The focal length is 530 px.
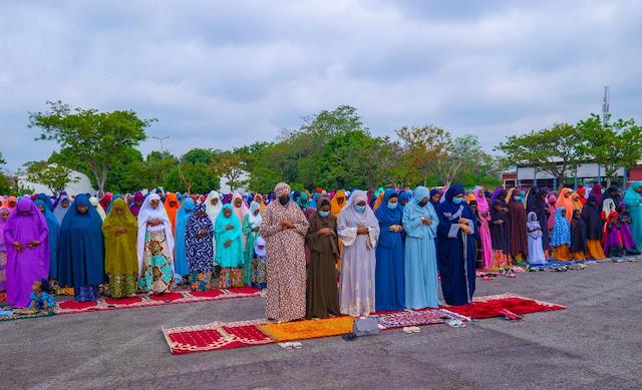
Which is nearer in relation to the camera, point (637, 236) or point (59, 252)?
point (59, 252)

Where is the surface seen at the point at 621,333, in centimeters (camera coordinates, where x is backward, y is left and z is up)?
(-621, -351, -162)

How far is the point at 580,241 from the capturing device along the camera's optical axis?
1268 cm

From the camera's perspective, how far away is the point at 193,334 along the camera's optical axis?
636 centimetres

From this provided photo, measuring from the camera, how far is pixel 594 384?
4.55 m

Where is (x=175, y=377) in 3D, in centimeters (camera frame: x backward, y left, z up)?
(-489, 134, -168)

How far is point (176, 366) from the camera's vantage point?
17.1 ft

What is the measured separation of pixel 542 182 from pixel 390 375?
41.6 meters

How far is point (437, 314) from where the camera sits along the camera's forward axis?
7160mm

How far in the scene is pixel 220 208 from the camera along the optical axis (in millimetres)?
10602

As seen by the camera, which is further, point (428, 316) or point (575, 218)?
point (575, 218)

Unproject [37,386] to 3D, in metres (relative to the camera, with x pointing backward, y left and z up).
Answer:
(-4.77, 2.54, -1.72)

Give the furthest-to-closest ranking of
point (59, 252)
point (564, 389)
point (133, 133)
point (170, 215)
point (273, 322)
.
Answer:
point (133, 133), point (170, 215), point (59, 252), point (273, 322), point (564, 389)

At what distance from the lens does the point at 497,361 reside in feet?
17.2

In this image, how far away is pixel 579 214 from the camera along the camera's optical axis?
12.6m

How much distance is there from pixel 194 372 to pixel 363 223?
334 cm

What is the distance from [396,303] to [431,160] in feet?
93.4

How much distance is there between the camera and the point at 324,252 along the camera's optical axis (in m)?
7.29

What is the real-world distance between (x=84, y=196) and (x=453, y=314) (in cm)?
610

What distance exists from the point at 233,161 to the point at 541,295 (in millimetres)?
36890

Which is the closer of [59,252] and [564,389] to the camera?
[564,389]

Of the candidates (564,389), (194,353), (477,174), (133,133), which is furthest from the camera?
(477,174)

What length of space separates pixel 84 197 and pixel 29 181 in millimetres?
28502
